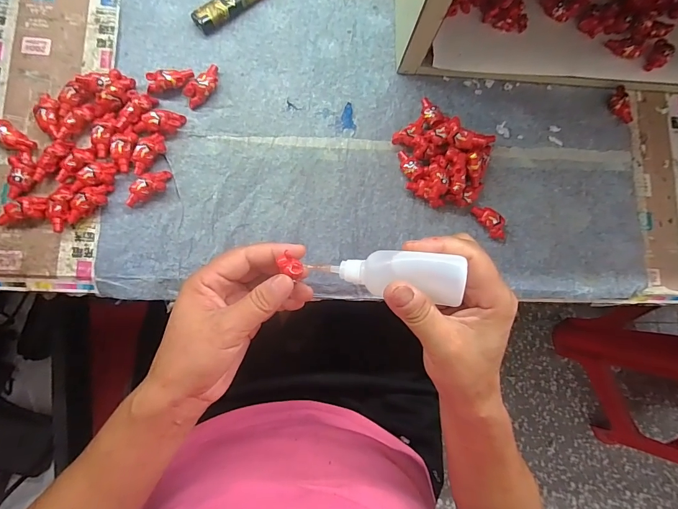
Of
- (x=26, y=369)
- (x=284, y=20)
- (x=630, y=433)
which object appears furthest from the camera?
(x=630, y=433)

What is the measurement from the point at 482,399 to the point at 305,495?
6.44 inches

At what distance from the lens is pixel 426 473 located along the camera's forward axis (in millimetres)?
418

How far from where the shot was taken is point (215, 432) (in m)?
0.36

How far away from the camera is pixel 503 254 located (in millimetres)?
344

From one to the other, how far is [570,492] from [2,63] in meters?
1.44

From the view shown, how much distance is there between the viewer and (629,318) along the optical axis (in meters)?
1.02

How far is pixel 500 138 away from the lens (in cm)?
35.7

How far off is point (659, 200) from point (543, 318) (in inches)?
31.59

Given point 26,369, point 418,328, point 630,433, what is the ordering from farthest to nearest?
point 630,433 > point 26,369 > point 418,328

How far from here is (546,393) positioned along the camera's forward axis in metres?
1.05

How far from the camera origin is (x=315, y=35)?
0.35m

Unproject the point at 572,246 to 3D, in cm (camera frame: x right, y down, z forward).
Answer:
(22.5, -0.8, 35.2)

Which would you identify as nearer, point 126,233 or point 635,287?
point 126,233

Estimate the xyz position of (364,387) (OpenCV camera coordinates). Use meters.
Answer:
(0.032, 0.163, 0.447)

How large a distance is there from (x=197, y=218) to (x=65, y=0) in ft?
0.77

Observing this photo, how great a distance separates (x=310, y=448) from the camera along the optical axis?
339mm

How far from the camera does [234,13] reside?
33.9cm

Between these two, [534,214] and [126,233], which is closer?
[126,233]

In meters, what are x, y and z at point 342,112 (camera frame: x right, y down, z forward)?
(0.003, -0.135, 0.345)

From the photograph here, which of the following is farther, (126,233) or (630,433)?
(630,433)

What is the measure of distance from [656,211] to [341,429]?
38.3 centimetres

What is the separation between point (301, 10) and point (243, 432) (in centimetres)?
41.4
